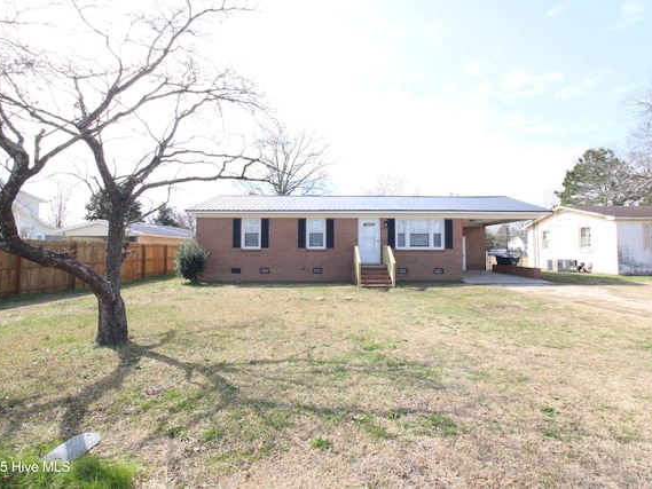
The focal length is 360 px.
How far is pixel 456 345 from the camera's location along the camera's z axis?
5.47 m

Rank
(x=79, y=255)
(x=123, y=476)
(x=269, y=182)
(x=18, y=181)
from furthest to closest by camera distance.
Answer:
(x=79, y=255), (x=269, y=182), (x=18, y=181), (x=123, y=476)

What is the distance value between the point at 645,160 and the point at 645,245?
14.5m

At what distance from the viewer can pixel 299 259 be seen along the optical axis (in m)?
15.3

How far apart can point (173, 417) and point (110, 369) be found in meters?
1.82

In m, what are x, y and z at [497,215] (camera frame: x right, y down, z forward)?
(7.19, -1.19, 14.84)

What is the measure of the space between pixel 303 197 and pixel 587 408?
626 inches

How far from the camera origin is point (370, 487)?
2.33 m

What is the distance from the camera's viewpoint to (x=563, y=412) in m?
3.25

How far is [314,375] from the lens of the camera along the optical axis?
4.25 meters

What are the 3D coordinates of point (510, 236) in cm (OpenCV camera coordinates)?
(2680, -114, 5149)

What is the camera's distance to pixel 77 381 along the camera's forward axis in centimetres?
415

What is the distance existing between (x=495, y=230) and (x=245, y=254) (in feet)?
161

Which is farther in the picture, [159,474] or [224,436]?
[224,436]

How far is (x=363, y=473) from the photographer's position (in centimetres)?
246

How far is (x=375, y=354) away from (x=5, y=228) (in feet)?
16.1

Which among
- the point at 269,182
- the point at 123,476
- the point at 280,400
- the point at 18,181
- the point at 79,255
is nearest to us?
the point at 123,476

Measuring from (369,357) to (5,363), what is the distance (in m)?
4.81

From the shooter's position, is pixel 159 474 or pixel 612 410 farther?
pixel 612 410

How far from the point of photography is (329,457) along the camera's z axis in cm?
264

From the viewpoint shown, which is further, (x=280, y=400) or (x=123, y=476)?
(x=280, y=400)

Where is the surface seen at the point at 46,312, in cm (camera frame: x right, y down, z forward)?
(-659, 160, 857)

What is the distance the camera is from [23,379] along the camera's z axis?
4228 mm
